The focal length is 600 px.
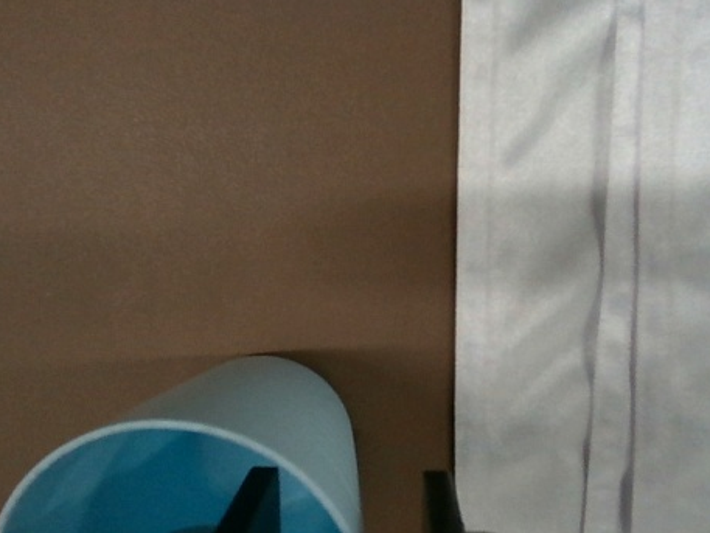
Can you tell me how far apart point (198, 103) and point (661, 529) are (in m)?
0.201

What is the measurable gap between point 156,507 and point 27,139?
0.119 metres

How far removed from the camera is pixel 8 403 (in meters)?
0.203

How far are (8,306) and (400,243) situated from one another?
0.128 meters

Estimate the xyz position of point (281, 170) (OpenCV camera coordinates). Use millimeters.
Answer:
(-22, -29, 187)

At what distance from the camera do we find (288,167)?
0.613 ft

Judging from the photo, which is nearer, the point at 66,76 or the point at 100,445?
the point at 100,445

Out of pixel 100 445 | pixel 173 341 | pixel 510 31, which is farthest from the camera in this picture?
pixel 173 341

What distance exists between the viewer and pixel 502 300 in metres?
0.186

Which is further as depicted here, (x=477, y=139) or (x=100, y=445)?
(x=477, y=139)

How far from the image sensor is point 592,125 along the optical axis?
0.177 m

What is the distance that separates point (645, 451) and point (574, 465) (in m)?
0.023

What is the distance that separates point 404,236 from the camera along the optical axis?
18.7 cm

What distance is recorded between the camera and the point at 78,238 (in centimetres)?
19.5

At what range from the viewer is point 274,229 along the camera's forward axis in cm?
19.0

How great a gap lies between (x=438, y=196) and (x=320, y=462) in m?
0.089

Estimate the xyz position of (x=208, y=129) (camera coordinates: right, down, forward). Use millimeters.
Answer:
(-44, -41, 187)

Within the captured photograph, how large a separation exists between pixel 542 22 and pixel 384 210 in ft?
0.234

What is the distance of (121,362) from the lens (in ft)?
0.652

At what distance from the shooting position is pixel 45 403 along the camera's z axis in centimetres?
20.2

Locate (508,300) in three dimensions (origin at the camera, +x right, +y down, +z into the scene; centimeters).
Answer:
(4.8, 1.1, 18.5)

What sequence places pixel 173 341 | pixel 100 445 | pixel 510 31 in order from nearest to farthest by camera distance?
pixel 100 445
pixel 510 31
pixel 173 341
